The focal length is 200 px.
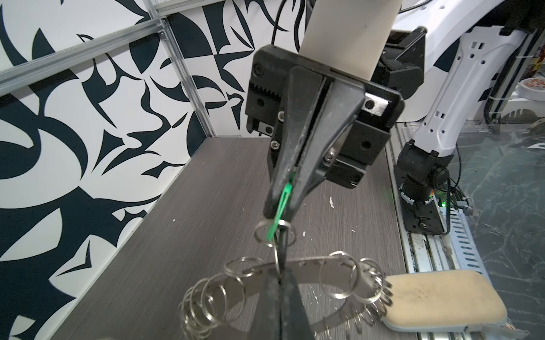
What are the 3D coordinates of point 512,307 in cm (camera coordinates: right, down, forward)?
(38.9, 20.8, 32.1)

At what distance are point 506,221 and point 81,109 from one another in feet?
3.275

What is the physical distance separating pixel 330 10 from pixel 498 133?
784mm

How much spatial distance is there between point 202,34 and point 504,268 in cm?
95.5

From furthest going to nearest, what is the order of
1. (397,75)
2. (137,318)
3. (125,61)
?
(125,61), (137,318), (397,75)

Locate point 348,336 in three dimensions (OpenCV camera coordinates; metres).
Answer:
(0.125, 0.257, 0.338)

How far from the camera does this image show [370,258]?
0.424 metres

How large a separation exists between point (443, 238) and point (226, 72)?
78.9 centimetres

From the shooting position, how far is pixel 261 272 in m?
0.103

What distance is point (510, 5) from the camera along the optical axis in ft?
0.829

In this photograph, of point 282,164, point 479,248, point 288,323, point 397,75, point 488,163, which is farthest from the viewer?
point 488,163

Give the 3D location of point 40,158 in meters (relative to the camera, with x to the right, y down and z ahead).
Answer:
(-0.504, -0.025, 0.458)

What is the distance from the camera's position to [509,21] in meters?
0.260

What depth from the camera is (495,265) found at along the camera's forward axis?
365mm

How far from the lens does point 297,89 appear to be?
0.347 ft

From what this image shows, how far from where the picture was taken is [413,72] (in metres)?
0.203

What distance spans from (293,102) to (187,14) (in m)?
0.777

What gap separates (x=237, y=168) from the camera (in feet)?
2.380

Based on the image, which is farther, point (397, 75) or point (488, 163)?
point (488, 163)

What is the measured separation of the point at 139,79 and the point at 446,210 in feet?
2.988

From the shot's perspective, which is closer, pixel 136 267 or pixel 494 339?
pixel 494 339

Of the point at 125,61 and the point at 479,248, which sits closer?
the point at 479,248

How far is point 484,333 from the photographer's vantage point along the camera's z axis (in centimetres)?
30.8
